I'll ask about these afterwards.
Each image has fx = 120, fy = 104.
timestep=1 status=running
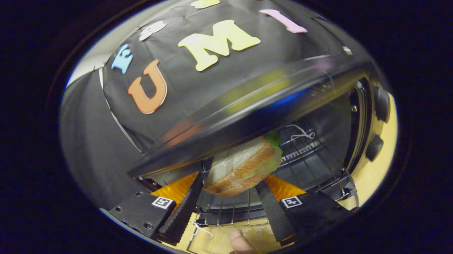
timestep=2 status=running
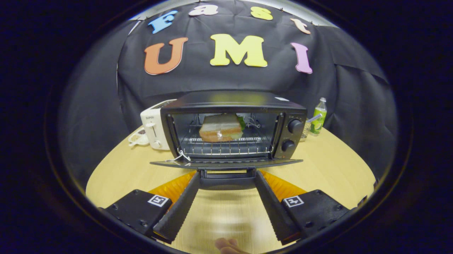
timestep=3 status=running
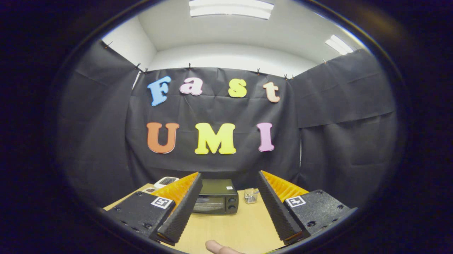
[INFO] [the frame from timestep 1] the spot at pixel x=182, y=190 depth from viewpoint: 103 millimeters
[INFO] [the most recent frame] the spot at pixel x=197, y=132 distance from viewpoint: 992 millimeters
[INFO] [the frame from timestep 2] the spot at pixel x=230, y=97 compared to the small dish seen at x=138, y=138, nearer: the spot at pixel x=230, y=97
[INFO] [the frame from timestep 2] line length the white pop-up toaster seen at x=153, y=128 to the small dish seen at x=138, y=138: 186 millimeters
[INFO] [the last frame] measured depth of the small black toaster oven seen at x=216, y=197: 450 millimeters
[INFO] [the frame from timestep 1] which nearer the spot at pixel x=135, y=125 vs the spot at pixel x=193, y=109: the spot at pixel x=193, y=109
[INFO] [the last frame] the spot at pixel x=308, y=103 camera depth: 977 millimeters
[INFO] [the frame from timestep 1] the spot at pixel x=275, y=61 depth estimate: 372 millimeters
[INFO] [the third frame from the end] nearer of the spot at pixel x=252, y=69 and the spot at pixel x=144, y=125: the spot at pixel x=252, y=69
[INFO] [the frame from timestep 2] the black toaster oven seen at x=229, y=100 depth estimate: 239 millimeters
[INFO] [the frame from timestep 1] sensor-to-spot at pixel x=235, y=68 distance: 416 millimeters
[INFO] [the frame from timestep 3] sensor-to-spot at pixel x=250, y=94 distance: 1163 millimeters
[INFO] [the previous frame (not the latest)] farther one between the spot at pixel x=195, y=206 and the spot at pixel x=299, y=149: the spot at pixel x=299, y=149
